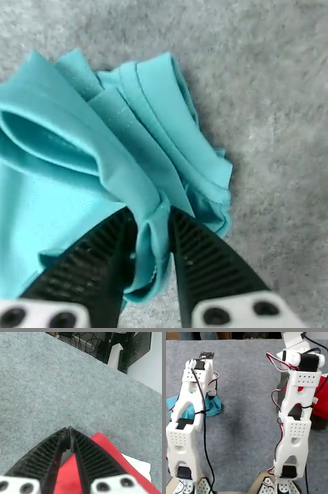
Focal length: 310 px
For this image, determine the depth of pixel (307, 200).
Approximately 18.4 cm.
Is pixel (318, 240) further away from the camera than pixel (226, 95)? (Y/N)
Y.
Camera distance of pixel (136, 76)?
Approximately 14.3 cm.
